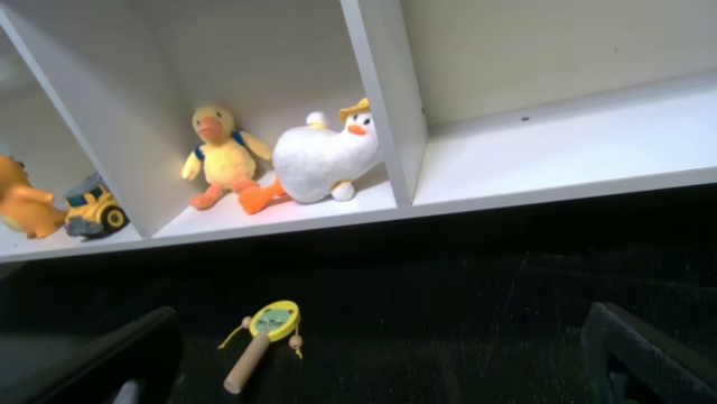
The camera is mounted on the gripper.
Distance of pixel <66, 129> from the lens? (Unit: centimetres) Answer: 64.7 cm
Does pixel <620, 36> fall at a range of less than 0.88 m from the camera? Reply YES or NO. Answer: YES
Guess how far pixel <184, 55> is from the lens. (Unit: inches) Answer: 18.9 in
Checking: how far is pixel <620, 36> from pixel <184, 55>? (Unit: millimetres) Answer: 515 mm
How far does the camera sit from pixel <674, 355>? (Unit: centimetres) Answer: 6.5 cm
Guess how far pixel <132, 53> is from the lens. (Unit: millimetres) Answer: 442 mm
